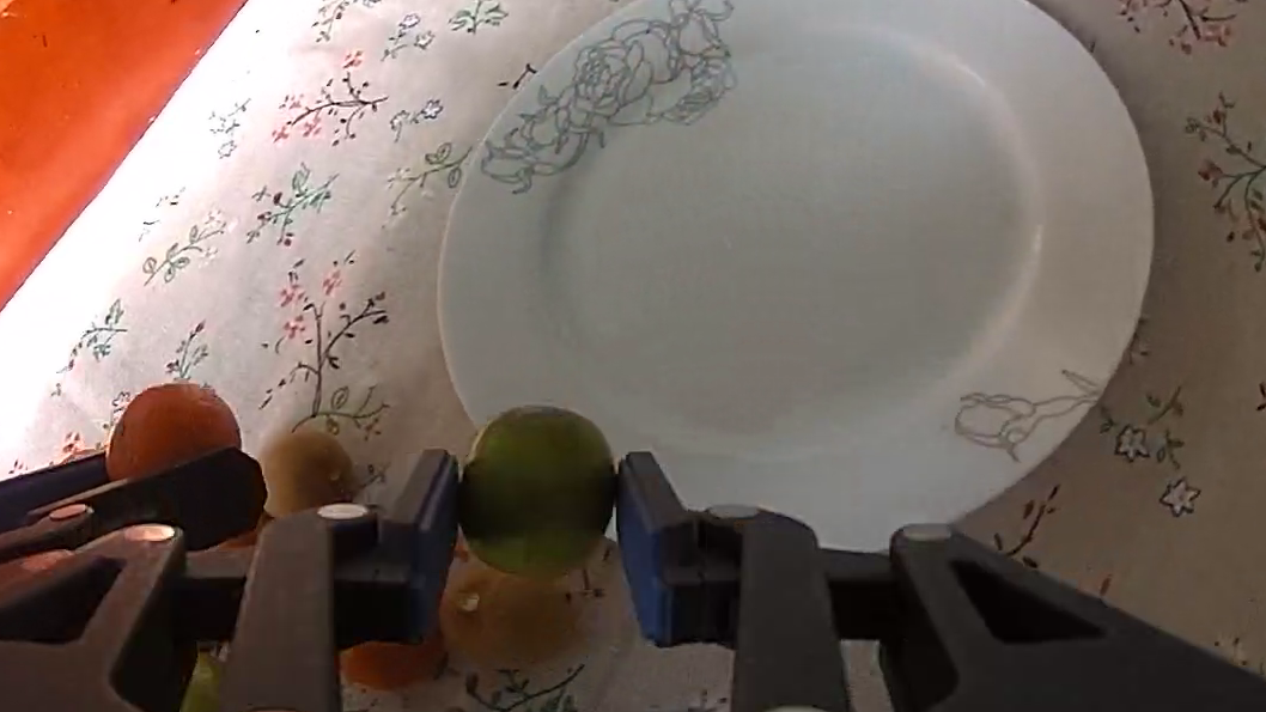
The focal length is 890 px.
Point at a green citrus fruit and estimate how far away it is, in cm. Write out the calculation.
Position in the image: (539, 504)
Opposite edges: (524, 578), (550, 406)
Span in pixels = √((550 − 524)² + (578 − 406)²) = 174 px
Physical span ≈ 2.9 cm
Depth = focal length × physical span / span in pixels = 890 × 2.9 / 174 = 14.8 cm
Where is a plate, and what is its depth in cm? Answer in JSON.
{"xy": [795, 236], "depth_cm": 24.2}
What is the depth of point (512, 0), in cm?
36.2
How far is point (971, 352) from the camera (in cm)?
19.8
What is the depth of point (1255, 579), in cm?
14.2
